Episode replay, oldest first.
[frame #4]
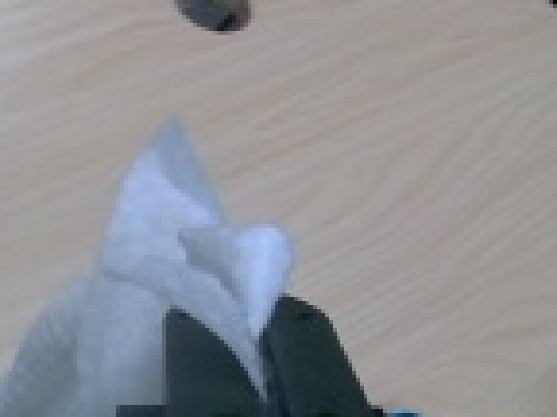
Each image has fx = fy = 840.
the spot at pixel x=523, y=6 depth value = 635 mm
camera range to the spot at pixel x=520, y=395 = 434 mm
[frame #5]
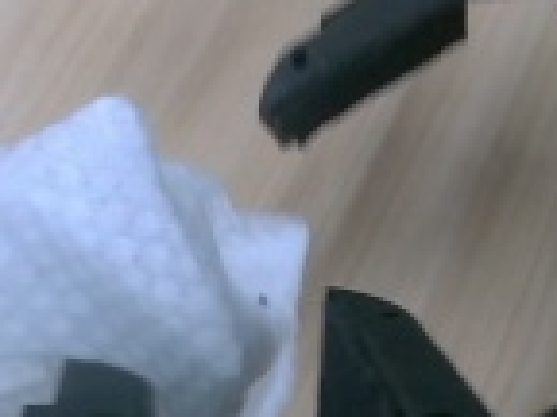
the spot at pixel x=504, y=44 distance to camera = 268 mm
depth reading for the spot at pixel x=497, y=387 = 210 mm
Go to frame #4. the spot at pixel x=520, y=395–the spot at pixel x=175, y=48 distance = 265 mm
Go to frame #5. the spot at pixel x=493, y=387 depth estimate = 210 mm
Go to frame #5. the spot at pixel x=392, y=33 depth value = 155 mm
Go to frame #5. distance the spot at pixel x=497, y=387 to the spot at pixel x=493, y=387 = 1 mm
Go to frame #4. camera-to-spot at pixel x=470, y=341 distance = 443 mm
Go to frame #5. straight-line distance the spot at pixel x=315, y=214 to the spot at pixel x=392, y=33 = 67 mm
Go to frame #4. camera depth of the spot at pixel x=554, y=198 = 529 mm
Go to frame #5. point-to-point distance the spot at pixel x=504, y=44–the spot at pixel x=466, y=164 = 48 mm
